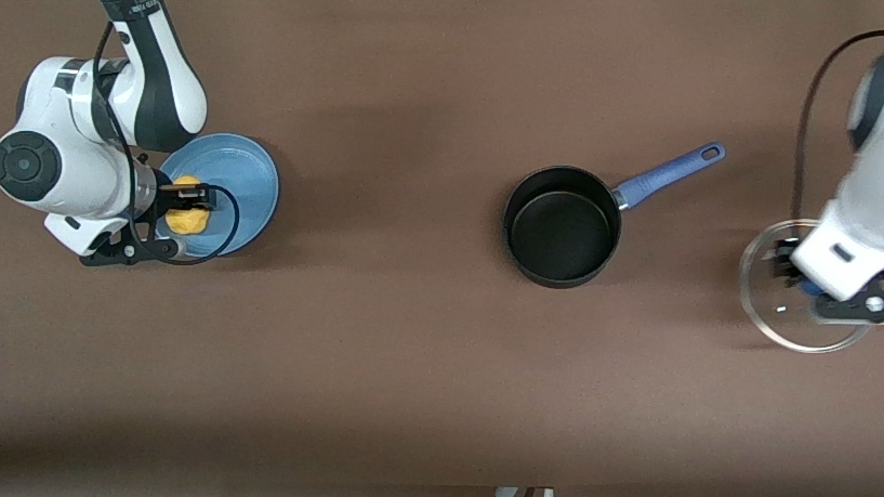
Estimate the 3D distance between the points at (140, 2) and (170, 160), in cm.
44.8
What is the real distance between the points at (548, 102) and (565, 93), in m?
0.03
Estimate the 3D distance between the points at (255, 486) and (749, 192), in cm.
83.3
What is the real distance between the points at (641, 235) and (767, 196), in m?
0.21
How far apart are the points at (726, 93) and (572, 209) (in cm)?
32.4
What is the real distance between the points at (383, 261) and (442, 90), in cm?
29.7
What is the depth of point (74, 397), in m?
1.01
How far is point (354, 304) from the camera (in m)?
1.05
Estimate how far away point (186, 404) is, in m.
1.00
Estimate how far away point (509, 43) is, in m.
1.19
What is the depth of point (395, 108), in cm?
115.2
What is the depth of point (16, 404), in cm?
100.3
